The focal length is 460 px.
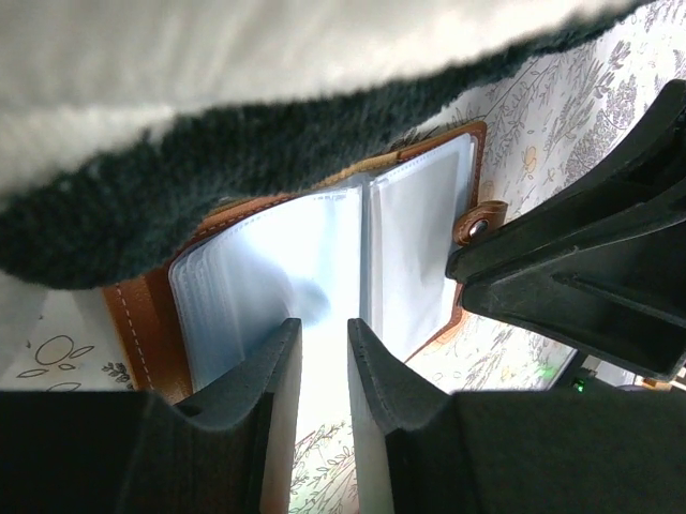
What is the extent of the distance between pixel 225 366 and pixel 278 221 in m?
0.046

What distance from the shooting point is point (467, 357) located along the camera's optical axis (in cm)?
27.9

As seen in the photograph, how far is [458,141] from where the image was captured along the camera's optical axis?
18.2cm

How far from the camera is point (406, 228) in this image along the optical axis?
174mm

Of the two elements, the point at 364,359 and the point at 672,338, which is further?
the point at 672,338

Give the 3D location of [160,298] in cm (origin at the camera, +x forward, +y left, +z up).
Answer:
(11.3, 4.6, -1.0)

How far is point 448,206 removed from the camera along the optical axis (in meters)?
0.193

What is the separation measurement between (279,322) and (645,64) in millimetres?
329

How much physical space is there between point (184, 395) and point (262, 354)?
4.1cm

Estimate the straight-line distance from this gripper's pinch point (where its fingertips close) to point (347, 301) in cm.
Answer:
2.0

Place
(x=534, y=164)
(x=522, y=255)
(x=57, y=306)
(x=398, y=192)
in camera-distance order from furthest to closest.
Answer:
1. (x=534, y=164)
2. (x=522, y=255)
3. (x=398, y=192)
4. (x=57, y=306)

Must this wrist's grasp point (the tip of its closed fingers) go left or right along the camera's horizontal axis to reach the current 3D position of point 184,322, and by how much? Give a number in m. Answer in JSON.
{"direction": "left", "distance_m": 0.035}

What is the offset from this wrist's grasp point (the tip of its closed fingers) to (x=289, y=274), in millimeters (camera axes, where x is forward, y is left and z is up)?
(-8, 10, 15)

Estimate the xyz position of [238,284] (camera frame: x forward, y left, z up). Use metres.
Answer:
(0.128, 0.029, -0.008)

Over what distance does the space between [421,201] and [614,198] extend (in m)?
0.080

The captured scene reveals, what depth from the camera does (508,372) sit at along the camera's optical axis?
347mm

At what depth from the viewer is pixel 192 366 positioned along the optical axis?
0.127 metres

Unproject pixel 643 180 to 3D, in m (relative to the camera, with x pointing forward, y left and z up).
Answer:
(0.189, -0.122, 0.031)

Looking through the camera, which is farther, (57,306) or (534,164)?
(534,164)

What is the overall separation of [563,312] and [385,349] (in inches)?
4.03

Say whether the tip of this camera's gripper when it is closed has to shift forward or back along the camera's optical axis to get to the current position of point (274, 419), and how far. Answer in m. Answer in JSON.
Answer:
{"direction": "back", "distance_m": 0.065}

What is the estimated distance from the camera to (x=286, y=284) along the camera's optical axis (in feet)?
0.464

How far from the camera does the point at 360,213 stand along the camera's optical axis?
154mm

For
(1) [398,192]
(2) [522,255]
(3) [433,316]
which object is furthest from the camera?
(3) [433,316]

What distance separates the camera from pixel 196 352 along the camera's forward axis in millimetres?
126

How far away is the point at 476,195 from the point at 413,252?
50 millimetres

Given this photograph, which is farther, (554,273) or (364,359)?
(554,273)
